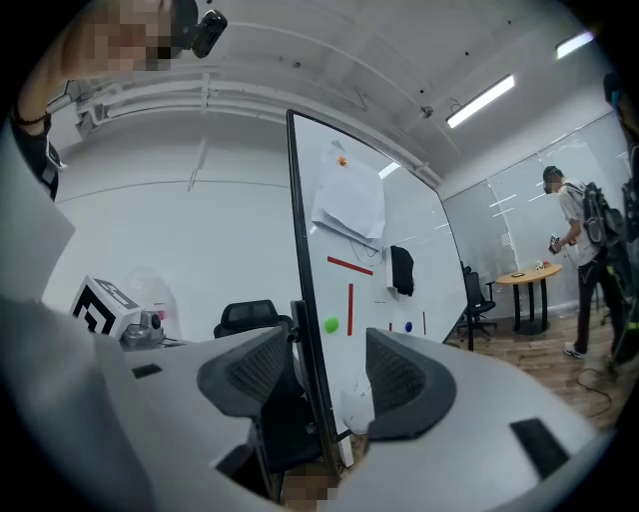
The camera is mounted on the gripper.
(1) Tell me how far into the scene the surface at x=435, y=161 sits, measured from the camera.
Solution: ~97.0 in
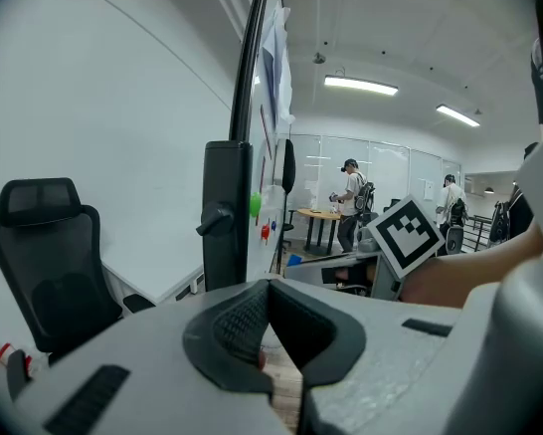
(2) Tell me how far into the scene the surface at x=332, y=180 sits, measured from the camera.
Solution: ~121.5 in
